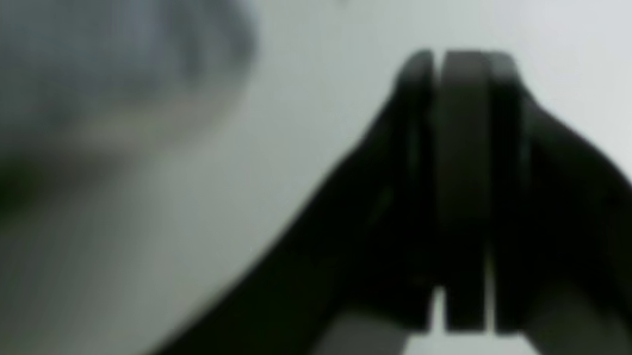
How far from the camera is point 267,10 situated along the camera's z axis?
6.65 inches

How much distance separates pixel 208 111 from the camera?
0.168 m

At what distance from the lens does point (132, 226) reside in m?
0.166

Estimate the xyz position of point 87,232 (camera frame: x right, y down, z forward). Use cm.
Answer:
(-4.9, 1.2, 16.5)

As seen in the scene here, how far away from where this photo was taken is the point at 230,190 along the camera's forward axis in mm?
168

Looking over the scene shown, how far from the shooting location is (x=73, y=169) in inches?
6.51

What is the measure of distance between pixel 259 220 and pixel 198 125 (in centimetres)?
2.7

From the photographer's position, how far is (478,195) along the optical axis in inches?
3.50

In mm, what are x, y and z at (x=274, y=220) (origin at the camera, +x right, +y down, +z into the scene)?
(-9, 10, 167)

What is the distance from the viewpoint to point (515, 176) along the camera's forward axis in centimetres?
8.8

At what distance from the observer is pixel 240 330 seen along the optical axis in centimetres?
6.7

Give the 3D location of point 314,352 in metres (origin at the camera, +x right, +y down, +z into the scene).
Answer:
(0.000, 0.016, 0.063)

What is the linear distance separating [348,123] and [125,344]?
7.2cm

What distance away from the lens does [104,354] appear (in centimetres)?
16.4
